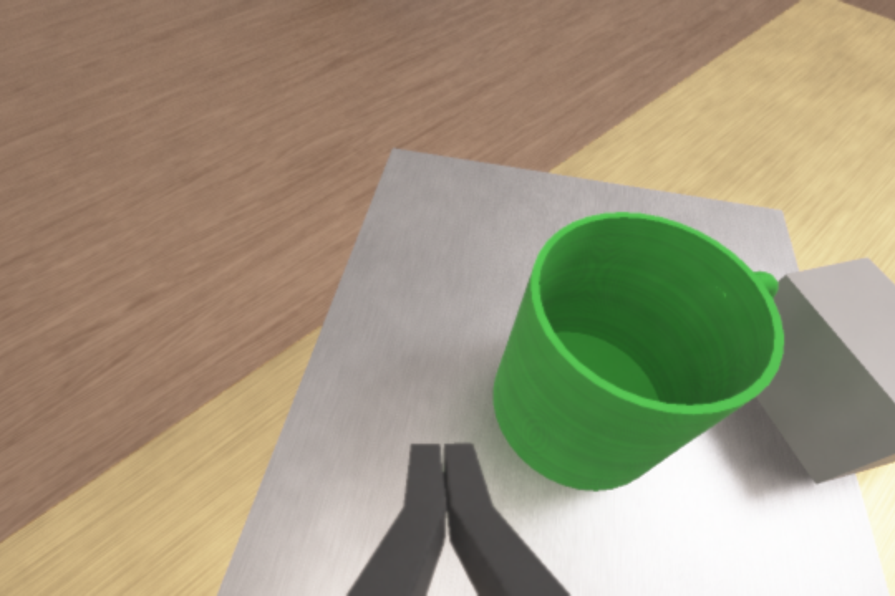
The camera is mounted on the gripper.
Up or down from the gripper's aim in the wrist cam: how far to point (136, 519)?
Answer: 7.8 cm down
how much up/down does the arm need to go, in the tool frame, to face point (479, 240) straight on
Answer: 1.9 cm up
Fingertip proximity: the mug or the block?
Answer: The mug
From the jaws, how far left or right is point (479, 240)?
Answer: 3.8 cm right
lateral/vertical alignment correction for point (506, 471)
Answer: 3.8 cm right, then 6.6 cm down
